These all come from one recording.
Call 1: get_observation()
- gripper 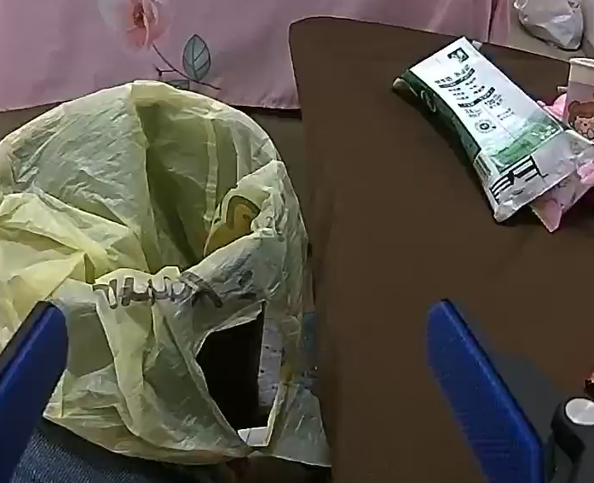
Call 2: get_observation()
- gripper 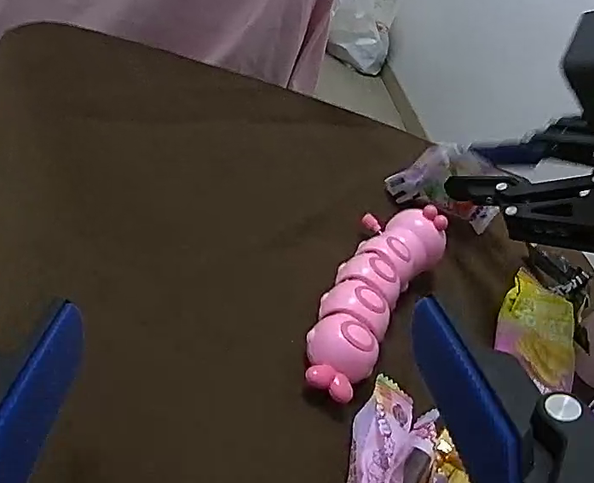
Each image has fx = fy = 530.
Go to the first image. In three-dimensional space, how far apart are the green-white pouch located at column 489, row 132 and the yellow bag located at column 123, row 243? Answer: 261 mm
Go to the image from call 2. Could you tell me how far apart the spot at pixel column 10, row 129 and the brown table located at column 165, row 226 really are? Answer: 93 mm
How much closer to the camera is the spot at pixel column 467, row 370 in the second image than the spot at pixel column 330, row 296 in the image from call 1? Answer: 179 mm
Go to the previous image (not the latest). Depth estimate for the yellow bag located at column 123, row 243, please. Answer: 348 mm
